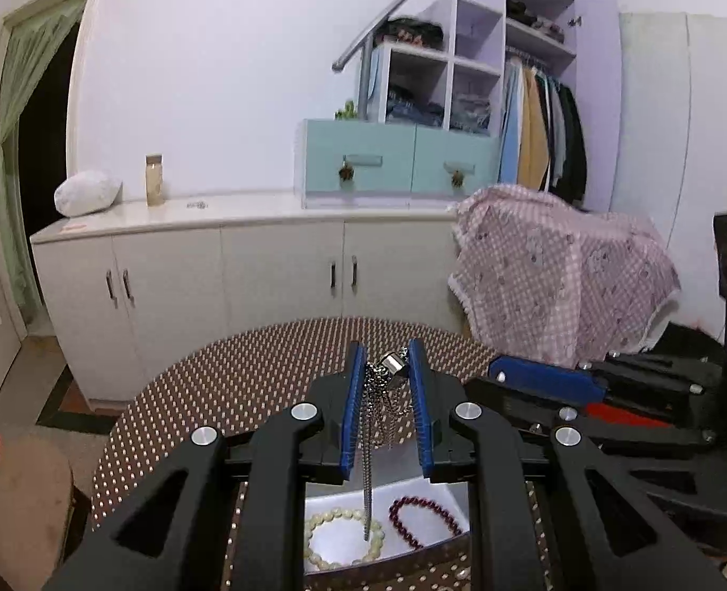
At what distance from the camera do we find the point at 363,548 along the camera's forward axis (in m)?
0.20

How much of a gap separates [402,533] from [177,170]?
139.8 cm

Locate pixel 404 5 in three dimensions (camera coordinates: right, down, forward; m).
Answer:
(0.158, -1.278, 1.020)

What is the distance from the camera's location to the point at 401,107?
96.3cm

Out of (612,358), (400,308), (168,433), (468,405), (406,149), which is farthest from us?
(400,308)

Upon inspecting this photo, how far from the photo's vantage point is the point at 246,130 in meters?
1.14

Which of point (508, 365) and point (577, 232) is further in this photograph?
point (577, 232)

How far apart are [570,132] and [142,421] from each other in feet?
5.20

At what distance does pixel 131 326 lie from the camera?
0.90 meters

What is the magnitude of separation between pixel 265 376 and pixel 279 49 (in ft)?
4.15

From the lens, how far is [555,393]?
0.13 metres

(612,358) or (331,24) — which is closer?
(612,358)

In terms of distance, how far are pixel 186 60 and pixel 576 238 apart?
151.8 cm

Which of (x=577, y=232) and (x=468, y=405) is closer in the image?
(x=468, y=405)

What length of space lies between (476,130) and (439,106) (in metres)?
0.19

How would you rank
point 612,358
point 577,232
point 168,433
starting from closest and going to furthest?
1. point 612,358
2. point 168,433
3. point 577,232

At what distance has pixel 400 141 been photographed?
996 millimetres

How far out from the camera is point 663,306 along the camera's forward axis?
2.860ft

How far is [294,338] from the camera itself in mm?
476

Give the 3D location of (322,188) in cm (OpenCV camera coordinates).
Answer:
(-13.4, -33.5, 99.9)

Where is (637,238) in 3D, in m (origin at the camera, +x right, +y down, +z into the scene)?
(0.894, -0.166, 0.784)

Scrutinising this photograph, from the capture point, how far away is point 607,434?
75 millimetres

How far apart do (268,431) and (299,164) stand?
109.5 cm
